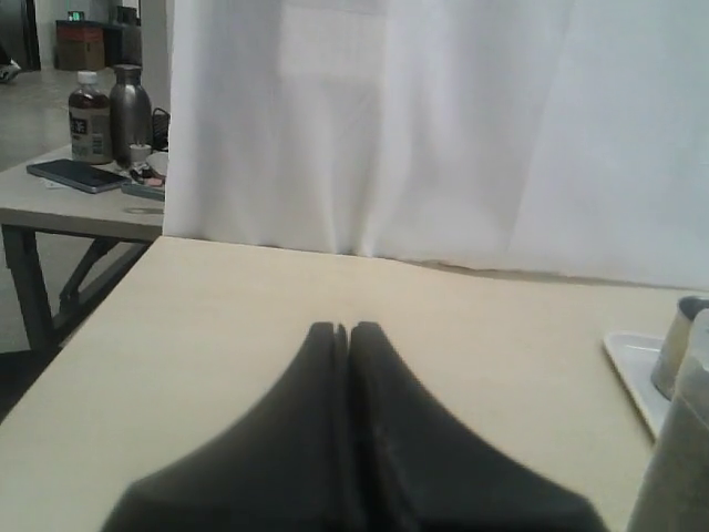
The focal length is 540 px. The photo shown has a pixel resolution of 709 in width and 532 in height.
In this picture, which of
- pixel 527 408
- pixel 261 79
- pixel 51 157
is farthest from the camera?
pixel 51 157

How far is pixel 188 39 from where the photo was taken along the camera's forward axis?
613 mm

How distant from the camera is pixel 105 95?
99.5 centimetres

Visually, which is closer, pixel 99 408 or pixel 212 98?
pixel 99 408

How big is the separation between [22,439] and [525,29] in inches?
23.03

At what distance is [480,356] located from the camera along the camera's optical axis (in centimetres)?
52.4

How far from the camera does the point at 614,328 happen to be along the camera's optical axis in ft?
1.95

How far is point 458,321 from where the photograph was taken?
578 mm

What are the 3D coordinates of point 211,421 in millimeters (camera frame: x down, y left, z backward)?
(136, 106, -414)

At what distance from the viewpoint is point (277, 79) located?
618mm

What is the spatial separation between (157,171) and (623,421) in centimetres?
79.3

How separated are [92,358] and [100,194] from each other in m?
0.45

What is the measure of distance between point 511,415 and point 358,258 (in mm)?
299

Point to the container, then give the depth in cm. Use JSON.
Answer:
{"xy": [677, 464], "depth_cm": 29.0}

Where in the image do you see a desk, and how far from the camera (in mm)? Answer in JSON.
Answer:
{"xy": [78, 205], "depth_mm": 799}

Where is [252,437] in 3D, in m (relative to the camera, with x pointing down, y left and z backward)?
(0.025, 0.013, -0.071)

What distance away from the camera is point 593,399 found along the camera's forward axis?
1.577 feet

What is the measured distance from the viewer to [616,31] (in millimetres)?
582

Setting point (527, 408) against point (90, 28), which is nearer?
point (527, 408)
